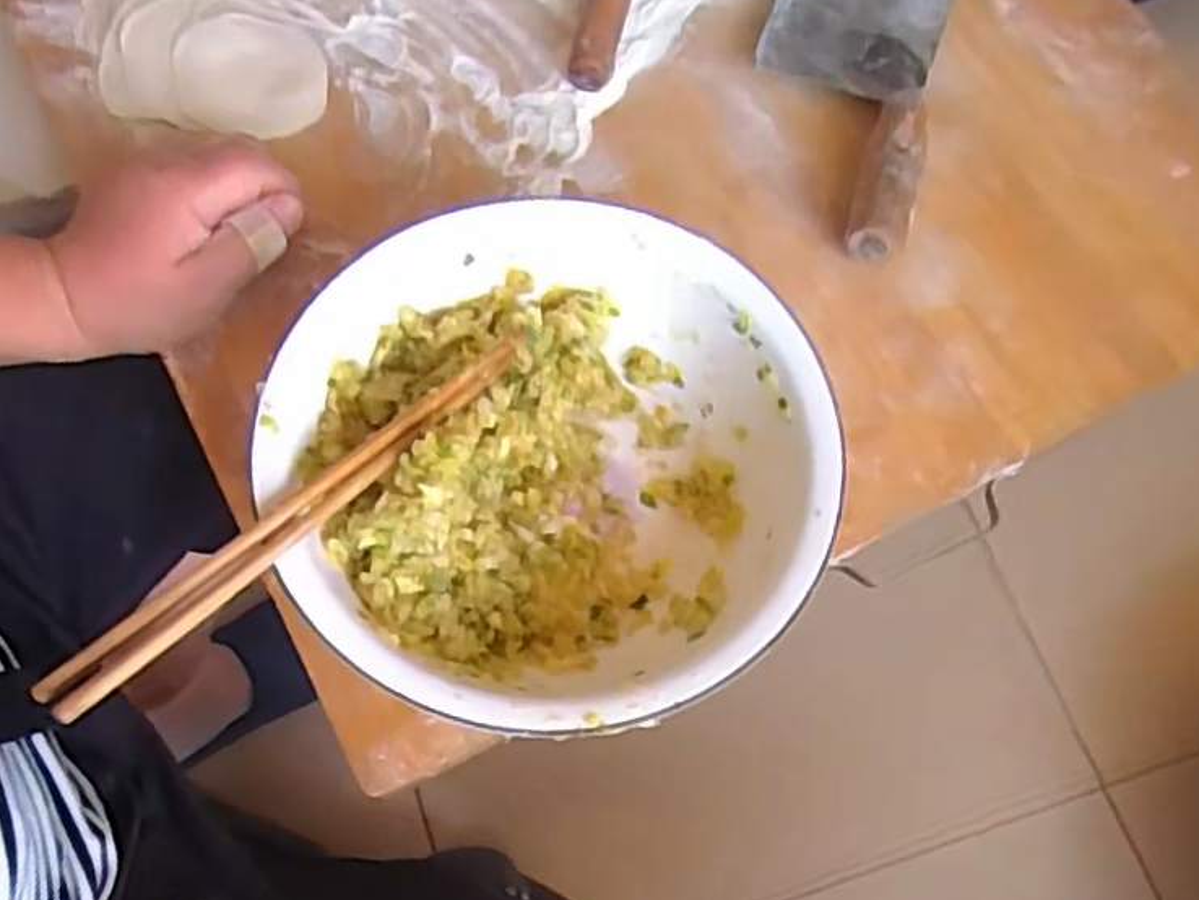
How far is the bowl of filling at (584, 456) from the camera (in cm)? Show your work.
Edge pixels: (250, 467), (845, 467)
True size: about 25.2 cm
Size in the image = 845 - 250 = 595 px
Focal length: about 960 px
Distance from the camera = focal length * true size / size in the image = 960 * 25.2 / 595 = 40.7 cm
